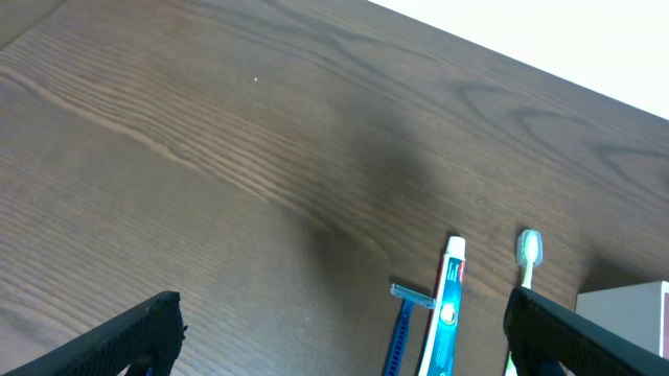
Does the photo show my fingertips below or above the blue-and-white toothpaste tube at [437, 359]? above
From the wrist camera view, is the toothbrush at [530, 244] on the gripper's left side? nope
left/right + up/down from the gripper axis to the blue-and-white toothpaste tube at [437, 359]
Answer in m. right by 0.090; down by 0.198
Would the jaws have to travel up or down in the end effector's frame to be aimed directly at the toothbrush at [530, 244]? down
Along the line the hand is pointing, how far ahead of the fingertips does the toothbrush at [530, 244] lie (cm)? 21.6
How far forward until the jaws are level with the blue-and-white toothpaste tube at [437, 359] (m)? 0.133
